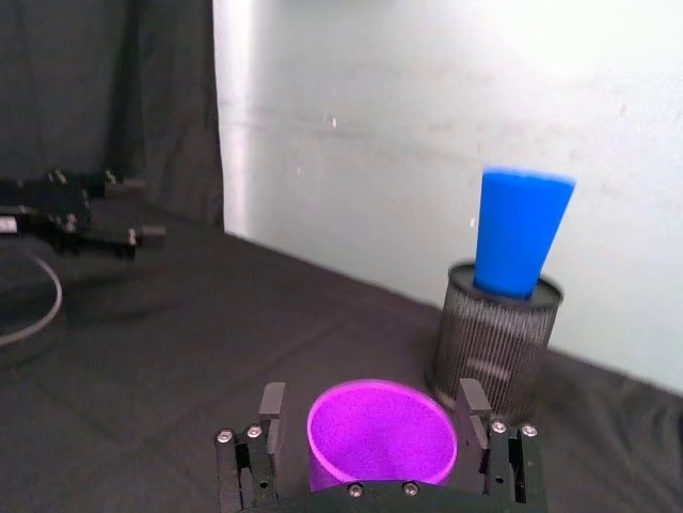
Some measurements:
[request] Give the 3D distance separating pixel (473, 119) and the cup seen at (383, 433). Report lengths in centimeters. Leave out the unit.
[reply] 61.9
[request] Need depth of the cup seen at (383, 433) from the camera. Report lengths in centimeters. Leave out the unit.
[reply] 21.4
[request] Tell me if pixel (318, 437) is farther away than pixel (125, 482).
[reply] no
